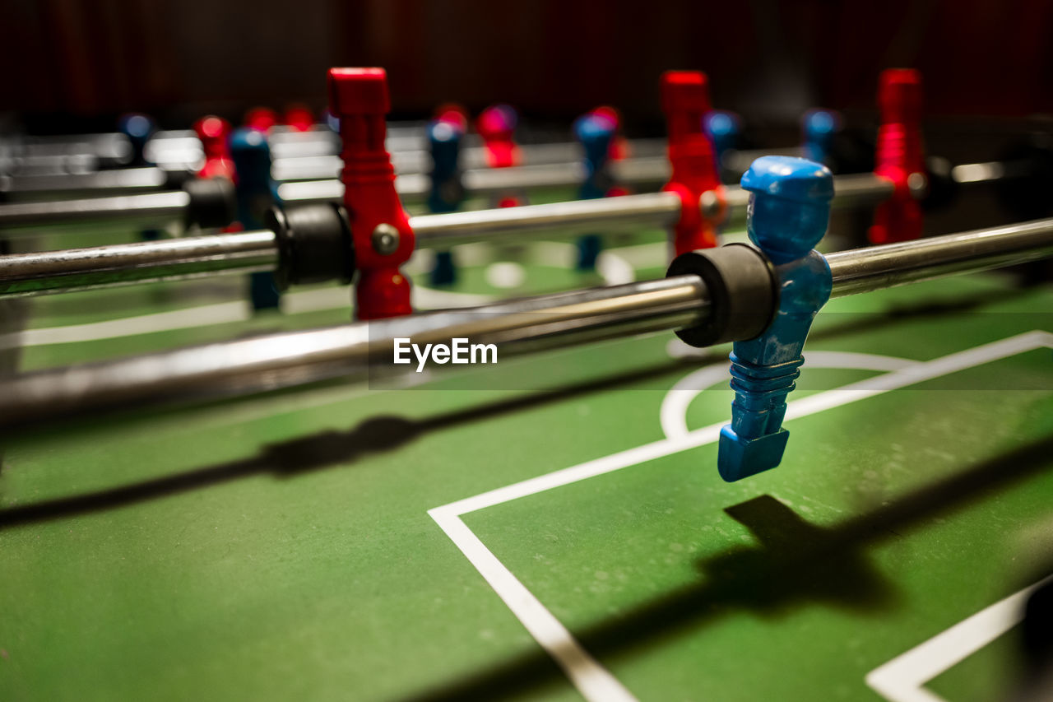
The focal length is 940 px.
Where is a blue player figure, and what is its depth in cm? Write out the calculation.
Pixel: (800, 301)
Edge pixels: (745, 476), (803, 160)
Apparent size = √((803 - 745)² + (476 - 160)²) = 321 px
Actual size ≈ 10.0 cm
Depth = focal length × actual size / apparent size = 940 × 10.0 / 321 = 29.3 cm
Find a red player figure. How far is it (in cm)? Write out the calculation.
Pixel: (371, 193)
Edge pixels: (354, 68), (387, 315)
Apparent size = √((387 - 354)² + (315 - 68)²) = 249 px
Actual size ≈ 10.3 cm
Depth = focal length × actual size / apparent size = 940 × 10.3 / 249 = 38.9 cm
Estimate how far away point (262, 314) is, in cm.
57.3
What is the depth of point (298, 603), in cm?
28.8
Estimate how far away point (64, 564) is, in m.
0.31
